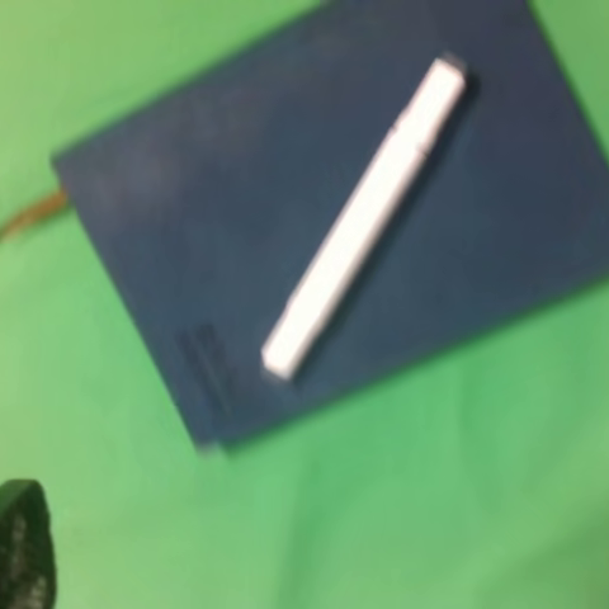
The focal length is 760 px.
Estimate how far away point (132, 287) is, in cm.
35.5
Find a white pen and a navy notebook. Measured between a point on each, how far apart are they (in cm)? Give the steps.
White pen: at (364, 223), depth ≈ 32.1 cm
Navy notebook: at (206, 216), depth ≈ 34.4 cm
Difference in the image plane ≈ 7.0 cm
Depth difference = 34.4 − 32.1 = 2.3 cm
Straight-line distance = √(difference in the image plane² + depth difference²) = √(7.0² + 2.3²) = 7.4 cm
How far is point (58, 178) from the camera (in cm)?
36.3
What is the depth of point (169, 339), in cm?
35.2
